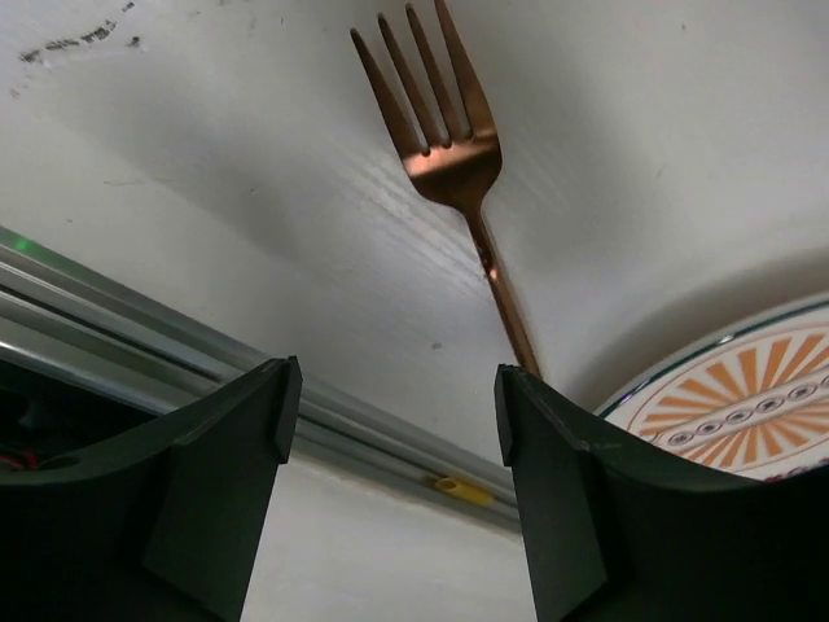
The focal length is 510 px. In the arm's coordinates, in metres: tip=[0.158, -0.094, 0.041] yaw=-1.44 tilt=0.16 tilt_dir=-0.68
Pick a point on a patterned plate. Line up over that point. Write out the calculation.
Patterned plate: pixel (738, 404)
Where the gripper would land: (386, 292)
Gap right in the picture ≈ 0.161 m
Gap up in the picture ≈ -0.078 m
Picture right, in the arm's axes = (cos(yaw), sin(yaw)) = (cos(-1.44), sin(-1.44)) = (0.130, -0.991)
Picture up, in the arm's axes = (-sin(yaw), cos(yaw)) = (0.991, 0.130)
Move = gap right × picture right + gap up × picture up = 0.161 × (0.130, -0.991) + (-0.078) × (0.991, 0.130) = (-0.056, -0.170) m
Target = tip + move = (0.158, -0.094) + (-0.056, -0.170) = (0.102, -0.264) m
Length of the move = √((-0.056)² + (-0.170)²) = 0.179 m
Lined up already (within 0.02 m)? 0.179 ≥ 0.02, so no
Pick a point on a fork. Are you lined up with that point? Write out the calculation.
Fork: pixel (454, 169)
Where the gripper would land: (386, 292)
Gap right in the picture ≈ 0.020 m
Gap up in the picture ≈ 0.048 m
Picture right, in the arm's axes = (cos(yaw), sin(yaw)) = (cos(-1.44), sin(-1.44)) = (0.130, -0.991)
Picture up, in the arm's axes = (-sin(yaw), cos(yaw)) = (0.991, 0.130)
Move = gap right × picture right + gap up × picture up = 0.020 × (0.130, -0.991) + 0.048 × (0.991, 0.130) = (0.050, -0.014) m
Target = tip + move = (0.158, -0.094) + (0.050, -0.014) = (0.208, -0.108) m
Length of the move = √(0.050² + (-0.014)²) = 0.052 m
Lined up (within 0.02 m)? 0.052 ≥ 0.02, so no
